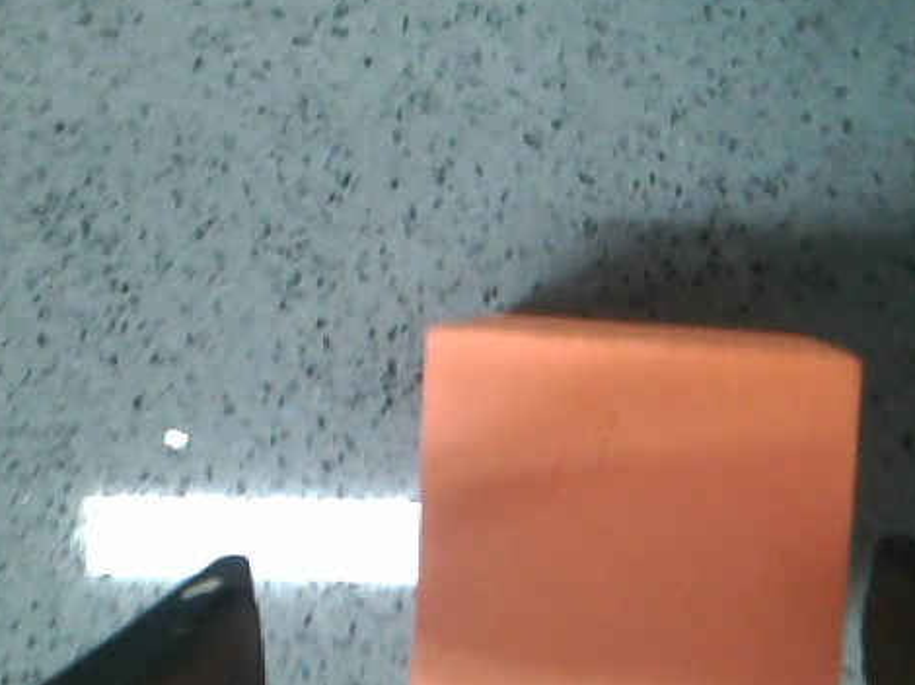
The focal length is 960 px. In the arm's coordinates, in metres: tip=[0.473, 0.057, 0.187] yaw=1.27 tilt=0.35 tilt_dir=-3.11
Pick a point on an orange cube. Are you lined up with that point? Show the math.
Orange cube: at (637, 485)
Going straight down, the gripper lands at: (598, 582)
Error right in the picture ≈ 0.005 m
Error up in the picture ≈ 0.013 m
Picture right, in the arm's axes = (cos(yaw), sin(yaw)) = (cos(1.27), sin(1.27)) = (0.296, 0.955)
Picture up, in the arm's axes = (-sin(yaw), cos(yaw)) = (-0.955, 0.296)
Move = error right · picture right + error up · picture up = 0.005 · (0.296, 0.955) + 0.013 · (-0.955, 0.296) = (-0.011, 0.009) m
New position = tip + move = (0.473, 0.057) + (-0.011, 0.009) = (0.462, 0.066) m
Length of the move = √((-0.011)² + 0.009²) = 0.014 m
Lined up (within 0.02 m)? 0.014 < 0.02, so yes
